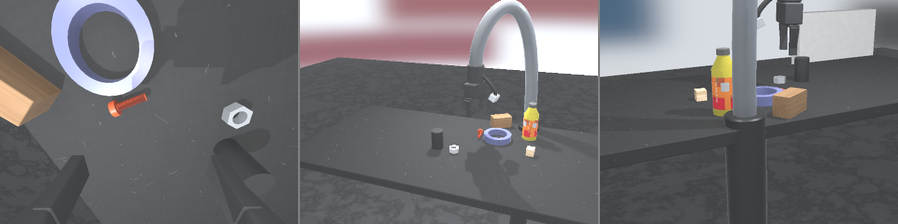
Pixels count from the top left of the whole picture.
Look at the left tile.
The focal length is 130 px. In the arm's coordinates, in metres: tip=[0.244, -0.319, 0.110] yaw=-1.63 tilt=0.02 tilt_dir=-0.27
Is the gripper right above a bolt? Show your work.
Bolt: at (126, 104)
Going straight down, the gripper lands at: (147, 107)
Gap right in the picture ~ -0.029 m
Gap up in the picture ~ 0.010 m
Picture right, in the arm's axes = (cos(yaw), sin(yaw)) = (cos(-1.63), sin(-1.63)) = (-0.059, -0.998)
Picture up, in the arm's axes = (-sin(yaw), cos(yaw)) = (0.998, -0.059)
Move = gap right * picture right + gap up * picture up = -0.029 * (-0.059, -0.998) + 0.010 * (0.998, -0.059) = (0.012, 0.028) m
New position = tip + move = (0.244, -0.319) + (0.012, 0.028) = (0.256, -0.291) m
Distance to move = sqrt(0.012**2 + 0.028**2) = 0.030 m
Lined up (within 0.02 m)? 0.030 >= 0.02, so no
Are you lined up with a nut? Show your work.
Nut: at (239, 118)
Going straight down, the gripper lands at: (147, 107)
Gap right in the picture ~ 0.141 m
Gap up in the picture ~ -0.017 m
Picture right, in the arm's axes = (cos(yaw), sin(yaw)) = (cos(-1.63), sin(-1.63)) = (-0.059, -0.998)
Picture up, in the arm's axes = (-sin(yaw), cos(yaw)) = (0.998, -0.059)
Move = gap right * picture right + gap up * picture up = 0.141 * (-0.059, -0.998) + (-0.017) * (0.998, -0.059) = (-0.025, -0.140) m
New position = tip + move = (0.244, -0.319) + (-0.025, -0.140) = (0.219, -0.459) m
Distance to move = sqrt((-0.025)**2 + (-0.140)**2) = 0.142 m
Lined up (within 0.02 m)? 0.142 >= 0.02, so no
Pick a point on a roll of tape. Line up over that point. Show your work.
Roll of tape: at (70, 51)
Going straight down, the gripper lands at: (147, 107)
Gap right in the picture ~ -0.086 m
Gap up in the picture ~ 0.074 m
Picture right, in the arm's axes = (cos(yaw), sin(yaw)) = (cos(-1.63), sin(-1.63)) = (-0.059, -0.998)
Picture up, in the arm's axes = (-sin(yaw), cos(yaw)) = (0.998, -0.059)
Move = gap right * picture right + gap up * picture up = -0.086 * (-0.059, -0.998) + 0.074 * (0.998, -0.059) = (0.079, 0.081) m
New position = tip + move = (0.244, -0.319) + (0.079, 0.081) = (0.323, -0.238) m
Distance to move = sqrt(0.079**2 + 0.081**2) = 0.113 m
Lined up before the move (within 0.02 m)? 0.113 >= 0.02, so no
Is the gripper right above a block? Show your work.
Block: at (22, 90)
Going straight down, the gripper lands at: (147, 107)
Gap right in the picture ~ -0.133 m
Gap up in the picture ~ 0.035 m
Picture right, in the arm's axes = (cos(yaw), sin(yaw)) = (cos(-1.63), sin(-1.63)) = (-0.059, -0.998)
Picture up, in the arm's axes = (-sin(yaw), cos(yaw)) = (0.998, -0.059)
Move = gap right * picture right + gap up * picture up = -0.133 * (-0.059, -0.998) + 0.035 * (0.998, -0.059) = (0.043, 0.131) m
New position = tip + move = (0.244, -0.319) + (0.043, 0.131) = (0.287, -0.188) m
Distance to move = sqrt(0.043**2 + 0.131**2) = 0.138 m
Lined up (within 0.02 m)? 0.138 >= 0.02, so no
